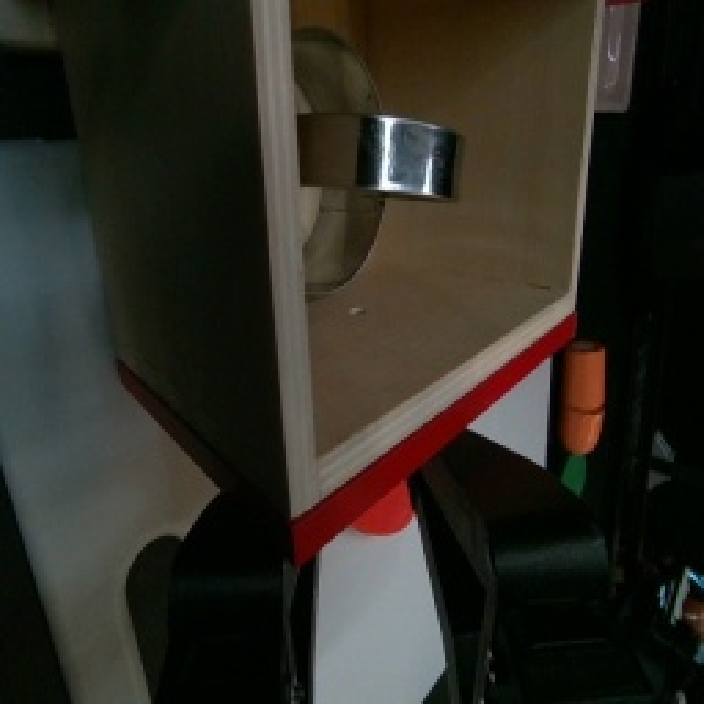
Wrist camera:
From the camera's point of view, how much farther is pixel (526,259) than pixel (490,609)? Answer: approximately 2.3 in
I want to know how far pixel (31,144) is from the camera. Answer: approximately 4.4 in
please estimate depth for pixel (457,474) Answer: approximately 3.6 in
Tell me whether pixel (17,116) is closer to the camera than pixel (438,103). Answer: yes
